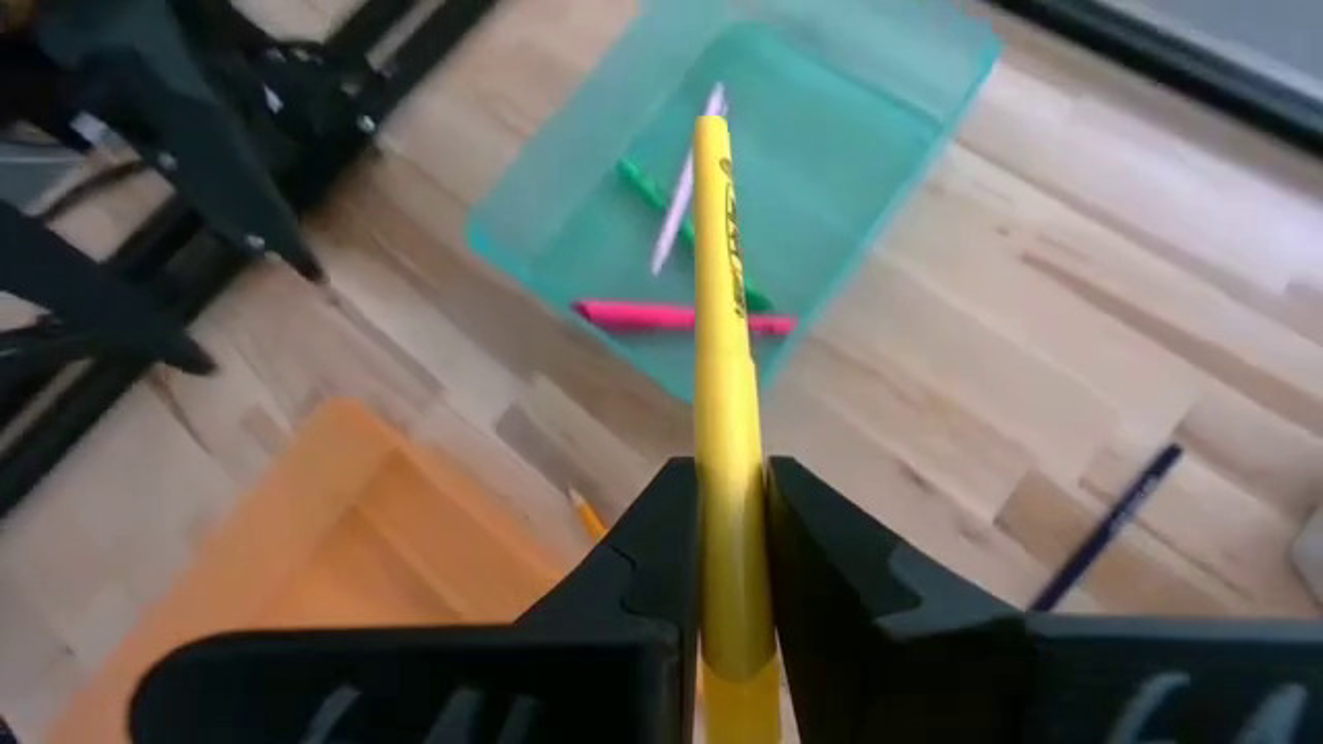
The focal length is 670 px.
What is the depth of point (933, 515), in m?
0.350
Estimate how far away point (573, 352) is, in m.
0.408
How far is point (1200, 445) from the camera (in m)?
0.339
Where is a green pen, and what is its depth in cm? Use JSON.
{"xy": [645, 187], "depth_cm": 42.6}
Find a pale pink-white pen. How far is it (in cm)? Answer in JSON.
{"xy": [668, 240], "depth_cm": 41.6}
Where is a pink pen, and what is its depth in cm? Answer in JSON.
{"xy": [617, 317], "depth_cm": 40.3}
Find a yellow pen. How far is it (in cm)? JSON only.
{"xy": [741, 672], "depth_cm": 9.0}
